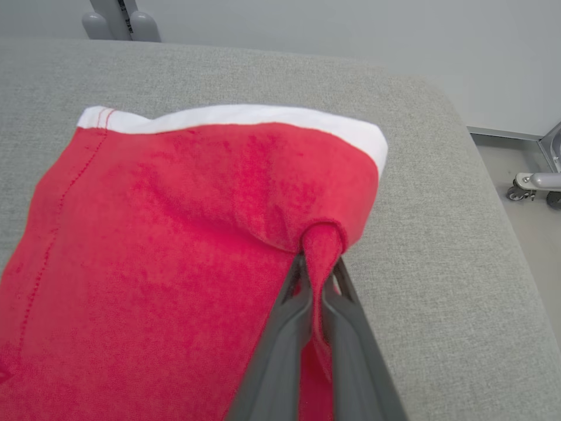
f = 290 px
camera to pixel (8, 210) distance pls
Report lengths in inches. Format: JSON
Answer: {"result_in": 7.3}
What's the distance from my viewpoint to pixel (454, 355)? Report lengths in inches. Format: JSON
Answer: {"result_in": 6.3}
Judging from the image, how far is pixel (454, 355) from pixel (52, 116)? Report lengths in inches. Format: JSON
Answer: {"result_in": 12.8}
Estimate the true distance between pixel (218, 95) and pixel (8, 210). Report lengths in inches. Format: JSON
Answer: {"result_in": 6.5}
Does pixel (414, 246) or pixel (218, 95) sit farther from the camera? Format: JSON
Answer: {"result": "pixel (218, 95)"}
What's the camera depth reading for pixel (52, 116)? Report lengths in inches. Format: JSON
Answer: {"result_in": 9.2}
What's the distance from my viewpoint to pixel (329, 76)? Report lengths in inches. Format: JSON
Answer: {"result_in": 11.7}
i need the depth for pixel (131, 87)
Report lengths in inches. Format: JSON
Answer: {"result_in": 10.2}
